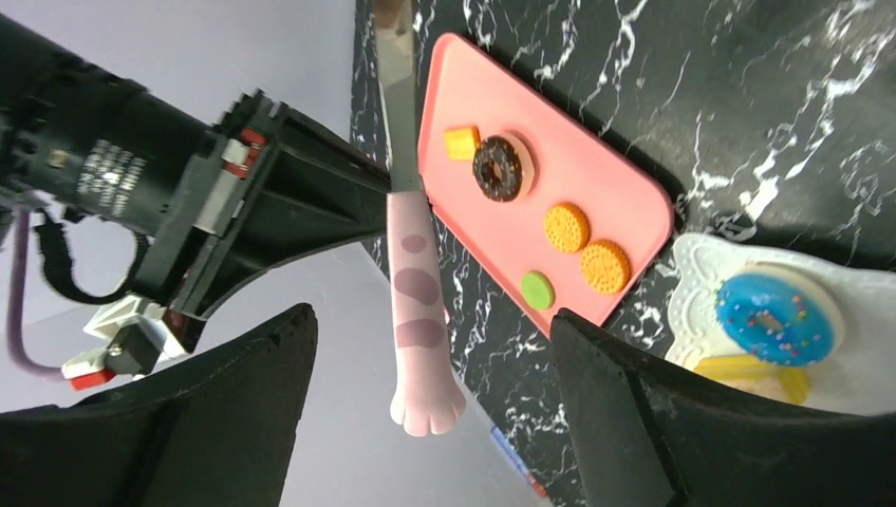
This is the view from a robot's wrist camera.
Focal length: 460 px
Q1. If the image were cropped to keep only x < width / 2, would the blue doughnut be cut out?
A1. yes

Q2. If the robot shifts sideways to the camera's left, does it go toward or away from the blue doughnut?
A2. away from

